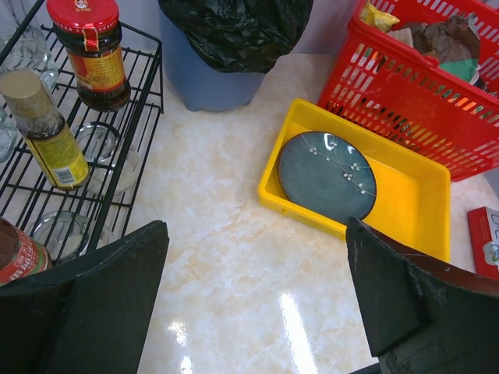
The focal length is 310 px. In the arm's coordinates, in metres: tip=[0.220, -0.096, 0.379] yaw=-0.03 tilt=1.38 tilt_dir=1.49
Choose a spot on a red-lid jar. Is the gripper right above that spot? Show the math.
Red-lid jar: at (87, 27)
Where the gripper would land: (196, 311)
Gap right in the picture ≈ -0.151 m
Gap up in the picture ≈ 0.227 m
Picture right, in the arm's axes = (cos(yaw), sin(yaw)) = (cos(-0.03), sin(-0.03)) = (1.000, -0.030)
Picture up, in the arm's axes = (-sin(yaw), cos(yaw)) = (0.030, 1.000)
Move = gap right · picture right + gap up · picture up = -0.151 · (1.000, -0.030) + 0.227 · (0.030, 1.000) = (-0.144, 0.232) m
Goal = tip + move = (0.220, -0.096) + (-0.144, 0.232) = (0.076, 0.136) m
Distance to move = √((-0.144)² + 0.232²) = 0.273 m
Lined up (within 0.02 m)? 0.273 ≥ 0.02, so no
